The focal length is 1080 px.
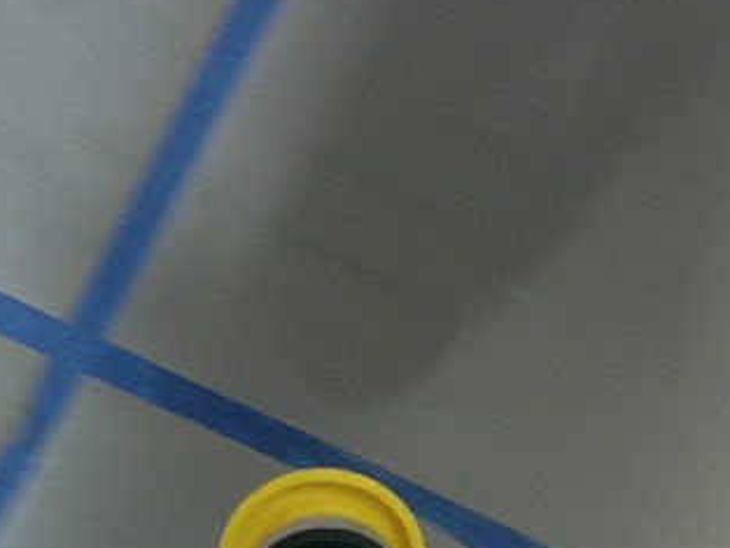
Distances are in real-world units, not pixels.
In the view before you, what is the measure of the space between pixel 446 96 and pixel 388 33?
2.1 cm

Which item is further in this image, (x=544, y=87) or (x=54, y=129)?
(x=544, y=87)

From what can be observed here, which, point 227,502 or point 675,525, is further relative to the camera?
point 675,525

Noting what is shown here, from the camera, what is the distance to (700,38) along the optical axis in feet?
0.93

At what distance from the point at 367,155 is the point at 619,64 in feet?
0.22

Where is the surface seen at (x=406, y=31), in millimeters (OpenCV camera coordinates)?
(10, -58, 267)

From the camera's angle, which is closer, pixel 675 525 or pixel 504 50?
pixel 504 50

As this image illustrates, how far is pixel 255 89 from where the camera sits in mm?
262

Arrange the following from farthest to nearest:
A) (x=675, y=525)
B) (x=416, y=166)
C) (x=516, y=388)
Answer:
(x=675, y=525) > (x=516, y=388) > (x=416, y=166)

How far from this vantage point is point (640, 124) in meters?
0.29

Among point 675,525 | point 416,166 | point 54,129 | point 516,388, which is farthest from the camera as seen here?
point 675,525

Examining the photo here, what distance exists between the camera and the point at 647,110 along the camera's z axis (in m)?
0.28

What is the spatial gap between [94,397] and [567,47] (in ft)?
0.48

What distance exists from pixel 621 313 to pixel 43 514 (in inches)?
6.44

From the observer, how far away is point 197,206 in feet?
0.87

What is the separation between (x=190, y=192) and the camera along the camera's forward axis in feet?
0.87

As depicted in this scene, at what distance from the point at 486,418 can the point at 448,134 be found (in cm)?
7.8

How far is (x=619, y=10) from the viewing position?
277 millimetres

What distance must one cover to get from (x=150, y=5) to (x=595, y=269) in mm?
132

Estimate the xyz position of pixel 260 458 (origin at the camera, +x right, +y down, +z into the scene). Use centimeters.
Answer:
(-2.8, 4.9, 28.6)

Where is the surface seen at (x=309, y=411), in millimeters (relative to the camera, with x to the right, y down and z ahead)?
(-15, 37, 286)

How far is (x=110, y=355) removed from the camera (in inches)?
10.64

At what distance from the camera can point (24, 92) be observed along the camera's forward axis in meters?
0.25
